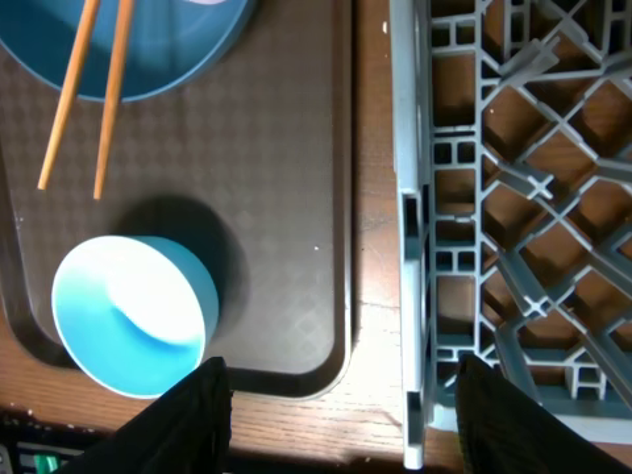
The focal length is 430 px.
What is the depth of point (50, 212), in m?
0.342
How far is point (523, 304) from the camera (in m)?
0.193
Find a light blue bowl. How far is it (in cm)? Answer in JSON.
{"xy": [183, 33], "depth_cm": 28.4}
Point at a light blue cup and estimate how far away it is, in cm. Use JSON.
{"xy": [133, 298], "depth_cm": 34.1}
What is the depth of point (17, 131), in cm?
33.2
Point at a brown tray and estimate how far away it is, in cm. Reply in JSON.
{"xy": [229, 158], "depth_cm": 30.0}
